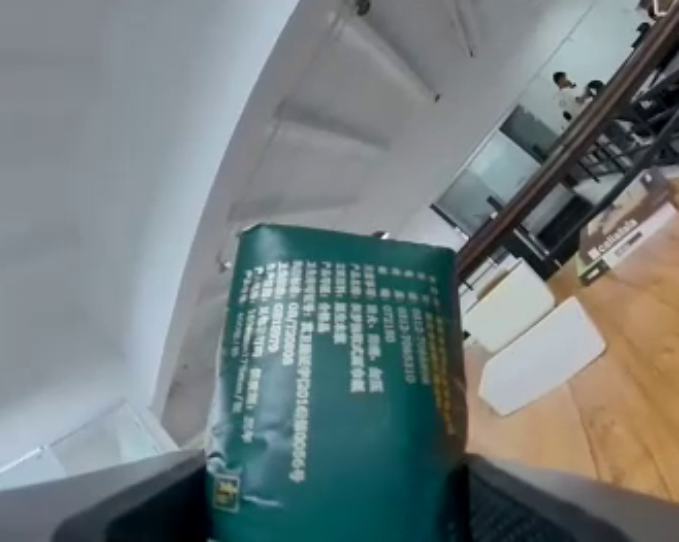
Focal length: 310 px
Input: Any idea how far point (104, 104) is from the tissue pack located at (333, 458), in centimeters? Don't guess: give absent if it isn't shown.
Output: 287.4 cm
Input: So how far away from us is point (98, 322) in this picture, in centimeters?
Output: 301.3 cm
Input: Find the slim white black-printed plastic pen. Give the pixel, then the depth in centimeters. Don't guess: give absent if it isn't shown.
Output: absent
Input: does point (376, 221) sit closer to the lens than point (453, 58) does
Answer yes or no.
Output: No
